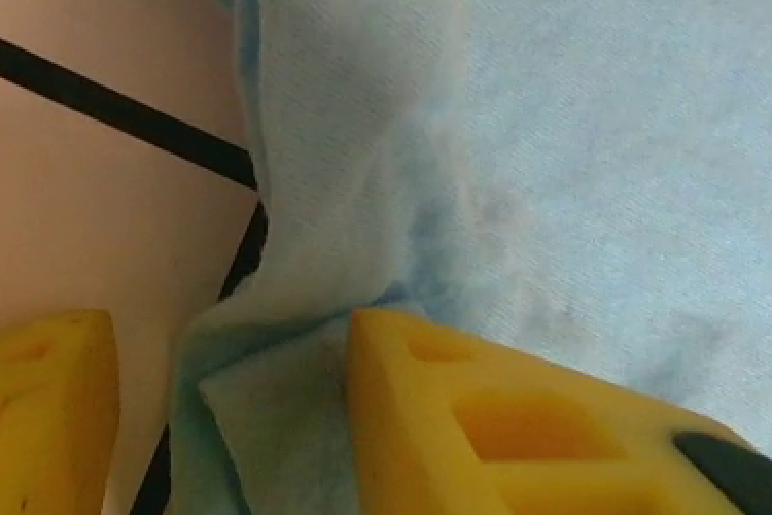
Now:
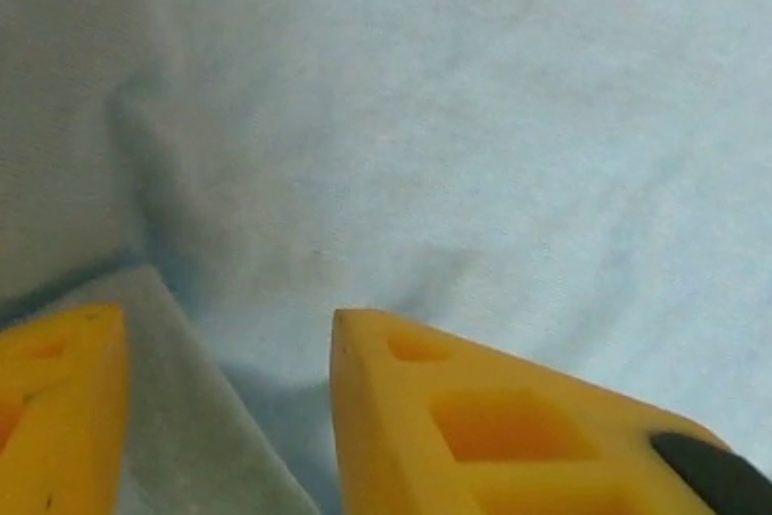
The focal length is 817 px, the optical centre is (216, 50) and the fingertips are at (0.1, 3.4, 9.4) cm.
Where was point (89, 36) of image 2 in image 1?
[386, 43]
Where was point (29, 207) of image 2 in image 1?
[316, 236]
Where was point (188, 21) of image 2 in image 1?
[468, 34]
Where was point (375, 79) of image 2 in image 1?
[646, 119]
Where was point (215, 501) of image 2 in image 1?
out of view
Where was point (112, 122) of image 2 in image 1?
[402, 144]
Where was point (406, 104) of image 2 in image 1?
[674, 150]
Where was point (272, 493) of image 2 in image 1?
out of view
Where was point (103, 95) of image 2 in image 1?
[393, 113]
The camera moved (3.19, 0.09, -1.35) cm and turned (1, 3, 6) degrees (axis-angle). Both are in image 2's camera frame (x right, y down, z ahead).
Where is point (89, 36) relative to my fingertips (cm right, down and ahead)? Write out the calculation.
Same point in image 1: (386, 43)
Lens distortion: small
Corrected for the turn = (386, 43) rotated by (-1, -3, -6) degrees = (341, 42)
Shift in x = 341 - 89 = 252 px
Pixels from centre = 341 - 216 = 125 px
Depth = (focal length · move right - pixels from centre · move ahead) / shift = (817 · 3.19 - 125 · (-1.35)) / 252 = (2606.23 - (-168.75)) / 252 = 2774.98 / 252 = 11.0 cm
Right of the camera = (x - centre x) · depth / focal length = (89 - 216) · 11.0 / 817 = -1.7 cm
Down from the camera = (y - centre y) · depth / focal length = (36 - 50) · 11.0 / 817 = -0.2 cm
From the fingertips = (right, down, depth) - fingertips = (-1.7, -0.2, 11.0) - (0.1, 3.4, 9.4) = (-1.8, -3.6, 1.6) cm
Would the fingertips close on that exact spot? no
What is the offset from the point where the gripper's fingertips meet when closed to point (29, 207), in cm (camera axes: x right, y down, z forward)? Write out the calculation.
Same point in image 1: (316, 236)
Lens distortion: small
Corrected for the turn = (316, 236) rotated by (-1, -3, -6) degrees = (293, 241)
Shift in x = 293 - 29 = 264 px
Pixels from centre = 293 - 216 = 77 px
Depth = (focal length · move right - pixels from centre · move ahead) / shift = (817 · 3.19 - 77 · (-1.35)) / 264 = (2606.23 - (-103.95)) / 264 = 2710.18 / 264 = 10.3 cm
Right of the camera = (x - centre x) · depth / focal length = (29 - 216) · 10.3 / 817 = -2.4 cm
Down from the camera = (y - centre y) · depth / focal length = (207 - 50) · 10.3 / 817 = 2.0 cm
From the fingertips = (right, down, depth) - fingertips = (-2.4, 2.0, 10.3) - (0.1, 3.4, 9.4) = (-2.5, -1.4, 0.9) cm
Would the fingertips close on that exact spot? maybe
